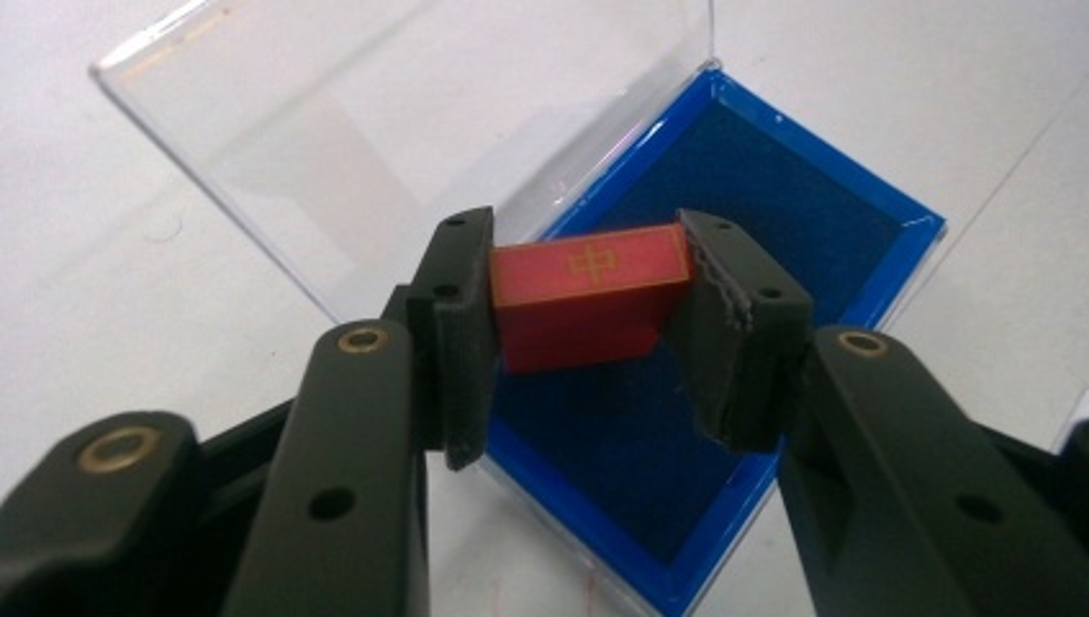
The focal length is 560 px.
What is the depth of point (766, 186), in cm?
16.1
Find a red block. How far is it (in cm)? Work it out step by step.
Pixel: (586, 291)
Edges: (497, 312), (686, 286)
Apparent size = sqrt((686 - 497)^2 + (312 - 286)^2) = 191 px
Actual size: about 3.4 cm
Depth = focal length * actual size / apparent size = 560 * 3.4 / 191 = 10.0 cm
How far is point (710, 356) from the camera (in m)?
0.093
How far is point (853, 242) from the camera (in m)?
0.155
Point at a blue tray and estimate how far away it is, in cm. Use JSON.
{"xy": [645, 489], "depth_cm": 12.9}
